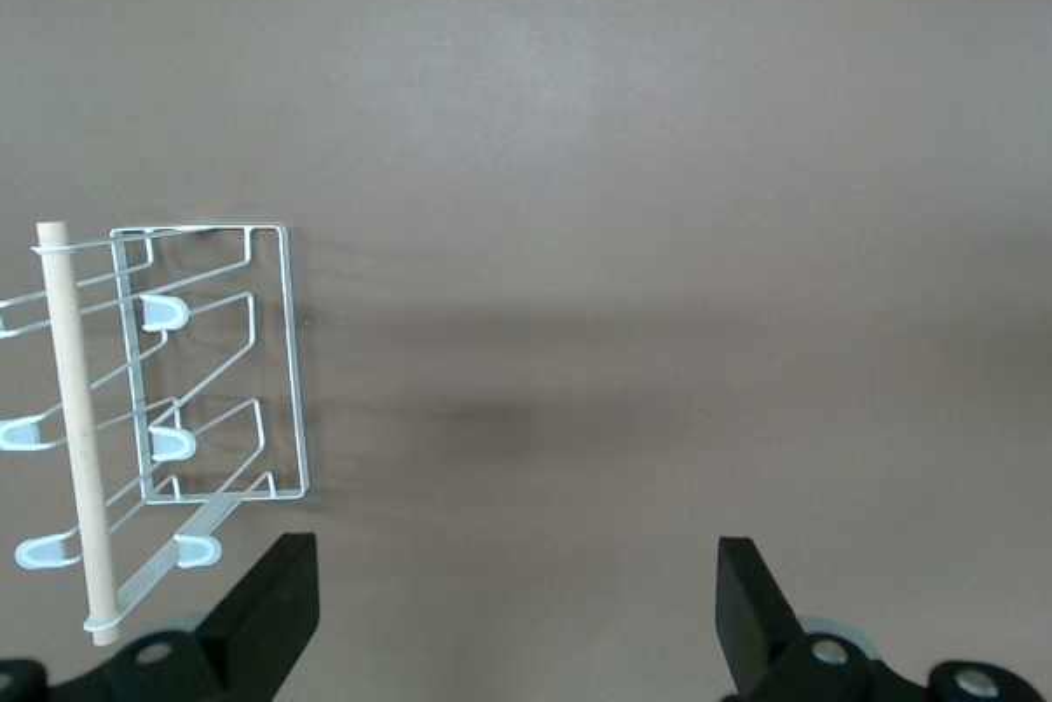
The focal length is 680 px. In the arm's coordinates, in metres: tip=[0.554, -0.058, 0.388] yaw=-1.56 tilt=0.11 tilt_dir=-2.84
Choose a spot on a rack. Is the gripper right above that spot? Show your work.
Rack: pixel (196, 287)
Spot straight below the gripper: (534, 281)
Gap right in the picture ≈ -0.254 m
Gap up in the picture ≈ 0.001 m
Picture right, in the arm's axes = (cos(yaw), sin(yaw)) = (cos(-1.56), sin(-1.56)) = (0.011, -1.000)
Picture up, in the arm's axes = (-sin(yaw), cos(yaw)) = (1.000, 0.011)
Move = gap right × picture right + gap up × picture up = -0.254 × (0.011, -1.000) + 0.001 × (1.000, 0.011) = (-0.002, 0.254) m
Target = tip + move = (0.554, -0.058) + (-0.002, 0.254) = (0.552, 0.196) m
Length of the move = √((-0.002)² + 0.254²) = 0.254 m
Lined up (within 0.02 m)? 0.254 ≥ 0.02, so no
